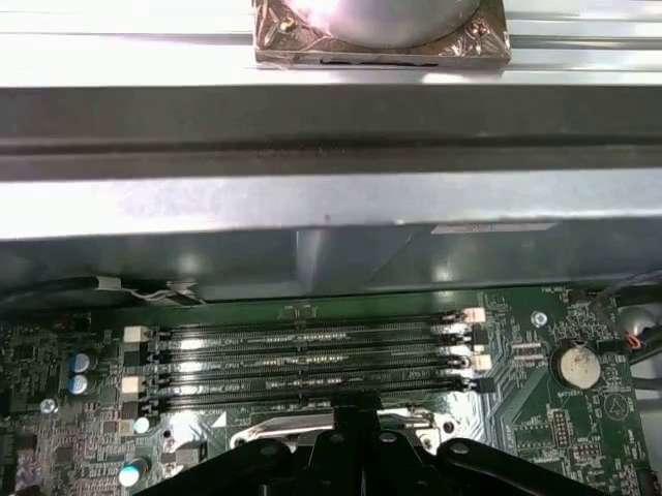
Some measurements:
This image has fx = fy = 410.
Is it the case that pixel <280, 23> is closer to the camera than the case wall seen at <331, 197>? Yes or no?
No.
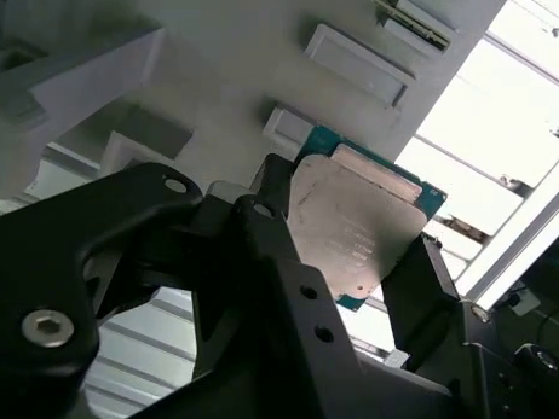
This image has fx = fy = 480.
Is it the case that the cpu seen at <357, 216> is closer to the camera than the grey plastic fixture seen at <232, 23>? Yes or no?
Yes.
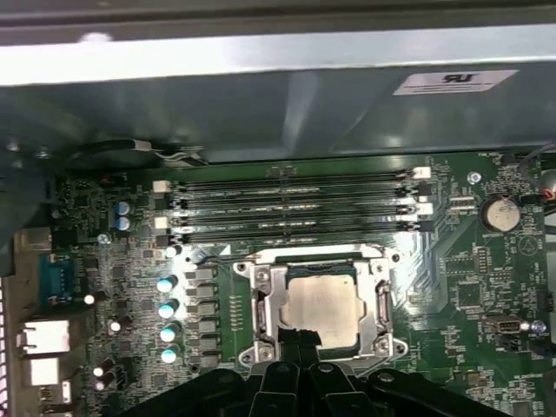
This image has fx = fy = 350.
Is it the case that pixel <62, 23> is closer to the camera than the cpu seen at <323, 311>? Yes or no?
Yes.
